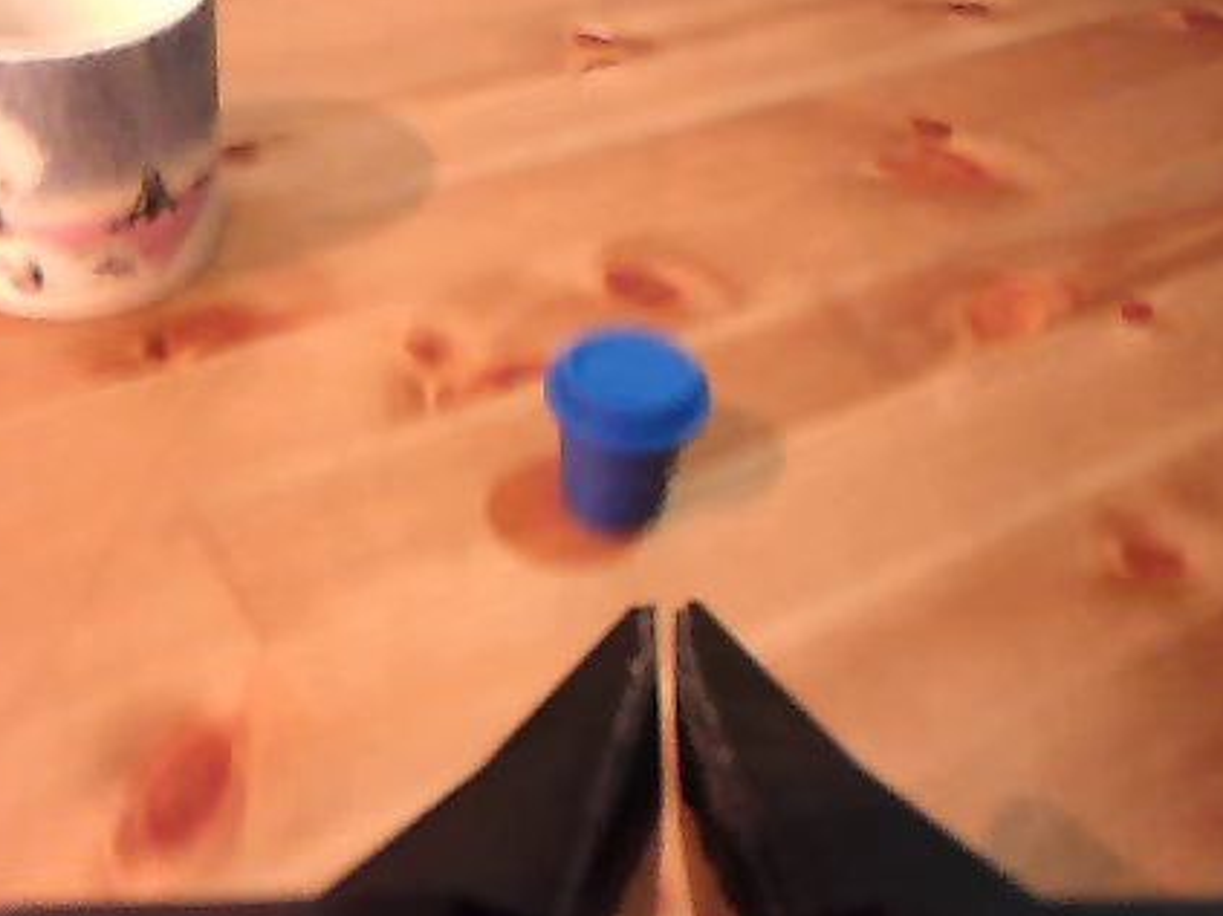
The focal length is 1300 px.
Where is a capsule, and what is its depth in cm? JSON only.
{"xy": [625, 431], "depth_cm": 27.5}
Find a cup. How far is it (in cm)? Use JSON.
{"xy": [36, 91], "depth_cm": 29.2}
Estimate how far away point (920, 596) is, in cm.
30.1
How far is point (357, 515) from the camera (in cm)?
30.1
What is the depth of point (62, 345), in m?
0.334
